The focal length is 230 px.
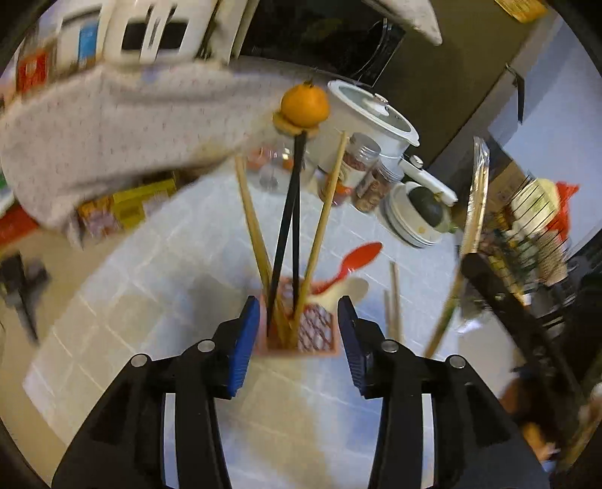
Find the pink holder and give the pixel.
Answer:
(316, 331)

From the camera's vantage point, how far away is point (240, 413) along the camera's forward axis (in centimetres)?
21.3

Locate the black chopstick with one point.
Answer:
[295,211]

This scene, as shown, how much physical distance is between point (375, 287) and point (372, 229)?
0.442ft

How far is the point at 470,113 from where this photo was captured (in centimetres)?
50.2

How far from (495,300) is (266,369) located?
0.254 meters

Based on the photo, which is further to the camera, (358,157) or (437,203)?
(437,203)

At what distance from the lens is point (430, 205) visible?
43.5cm

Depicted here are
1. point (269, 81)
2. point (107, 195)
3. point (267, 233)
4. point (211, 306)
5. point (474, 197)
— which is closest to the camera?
point (474, 197)

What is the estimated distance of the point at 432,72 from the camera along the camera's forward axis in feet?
1.723

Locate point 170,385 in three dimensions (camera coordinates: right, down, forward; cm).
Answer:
(-4.7, 5.1, 6.3)

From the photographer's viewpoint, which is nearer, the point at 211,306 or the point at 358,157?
the point at 211,306

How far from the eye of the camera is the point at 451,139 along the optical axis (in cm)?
59.3

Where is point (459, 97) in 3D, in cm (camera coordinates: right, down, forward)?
(51.8, -48.5, 50.3)

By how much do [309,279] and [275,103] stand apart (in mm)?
537

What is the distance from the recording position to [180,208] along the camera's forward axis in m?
0.328

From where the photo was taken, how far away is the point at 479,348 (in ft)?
2.580

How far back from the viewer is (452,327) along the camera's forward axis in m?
0.414
